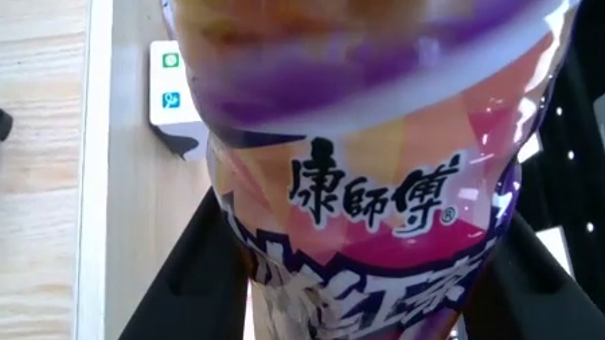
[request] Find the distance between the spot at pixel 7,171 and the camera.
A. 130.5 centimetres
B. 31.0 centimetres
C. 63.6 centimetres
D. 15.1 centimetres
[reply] B
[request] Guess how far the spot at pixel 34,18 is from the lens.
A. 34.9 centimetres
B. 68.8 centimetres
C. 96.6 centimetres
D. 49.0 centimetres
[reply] A
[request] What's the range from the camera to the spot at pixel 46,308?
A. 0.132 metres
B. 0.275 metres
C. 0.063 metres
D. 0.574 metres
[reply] B
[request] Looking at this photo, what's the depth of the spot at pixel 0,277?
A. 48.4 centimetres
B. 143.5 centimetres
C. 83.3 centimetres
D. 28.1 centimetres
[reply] D
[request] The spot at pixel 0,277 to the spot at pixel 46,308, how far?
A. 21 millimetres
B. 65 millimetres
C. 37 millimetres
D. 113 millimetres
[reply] C
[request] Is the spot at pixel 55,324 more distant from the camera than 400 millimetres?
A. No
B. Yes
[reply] A
